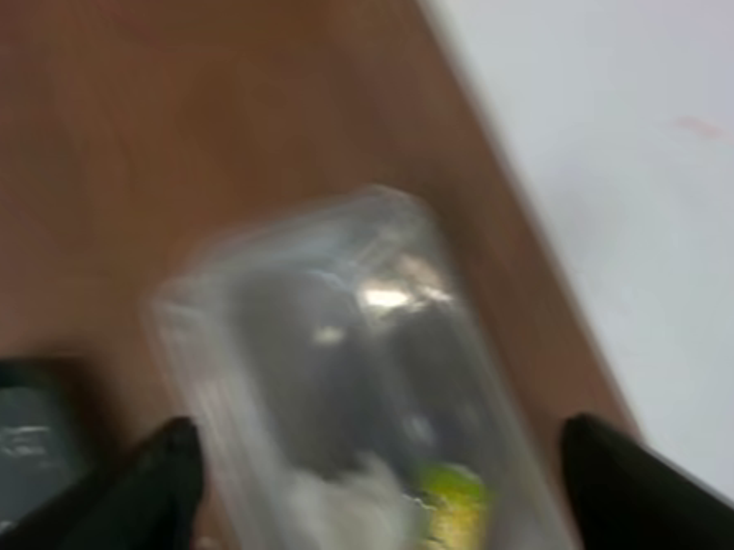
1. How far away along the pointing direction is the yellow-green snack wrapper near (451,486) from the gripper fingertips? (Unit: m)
approximately 0.176 meters
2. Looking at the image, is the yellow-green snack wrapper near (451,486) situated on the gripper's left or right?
right
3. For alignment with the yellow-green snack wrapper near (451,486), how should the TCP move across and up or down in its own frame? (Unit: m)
right: 0.049 meters; down: 0.217 meters
